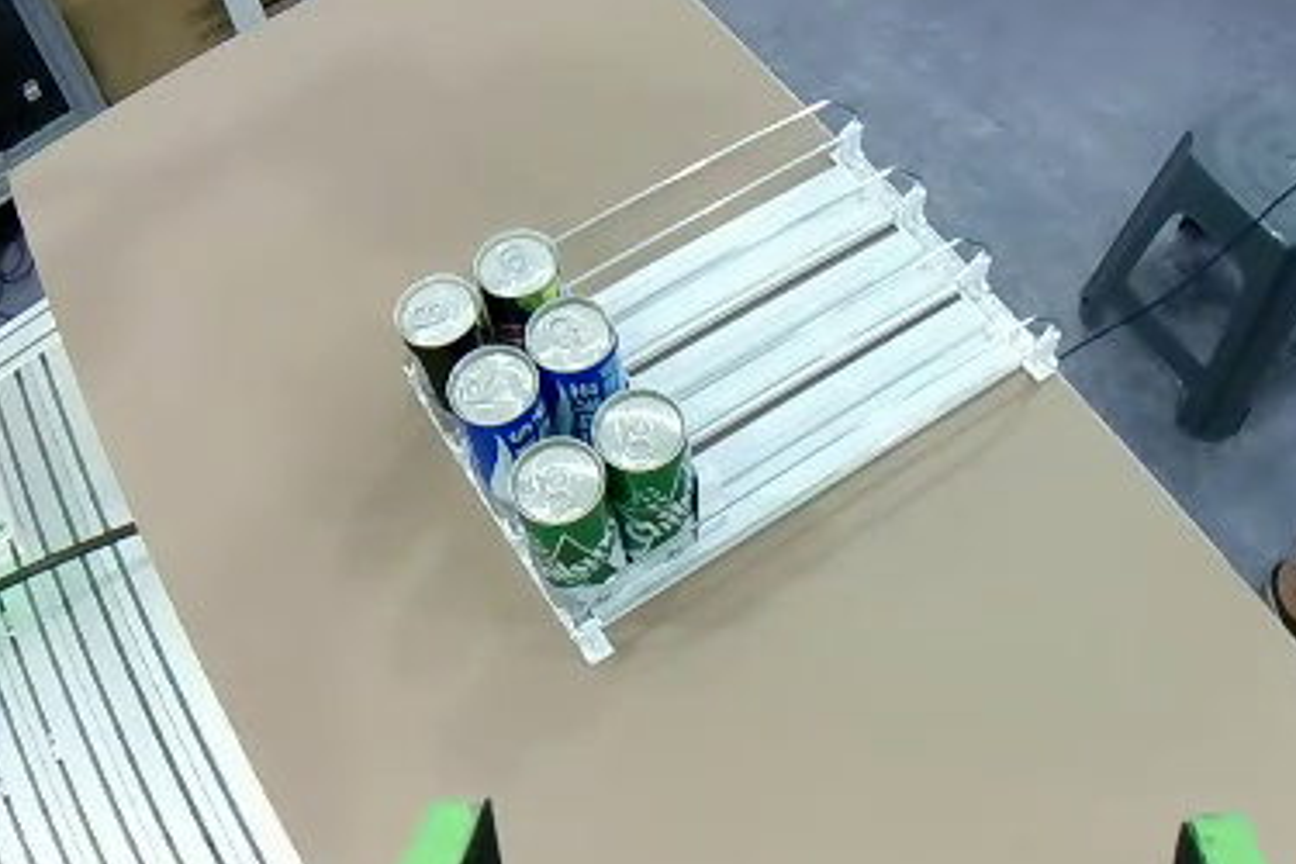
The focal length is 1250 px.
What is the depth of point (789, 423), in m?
0.823
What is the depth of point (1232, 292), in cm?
196.8
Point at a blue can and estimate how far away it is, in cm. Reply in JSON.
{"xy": [565, 340], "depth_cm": 68.6}
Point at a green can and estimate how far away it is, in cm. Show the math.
Location: (558, 482)
Edges: (524, 524), (605, 507)
Size in the image = sqrt((605 - 524)^2 + (524 - 507)^2) = 83 px
Physical size ≈ 4.4 cm
Depth = focal length * physical size / size in the image = 1250 * 4.4 / 83 = 66.3 cm
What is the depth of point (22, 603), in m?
0.885
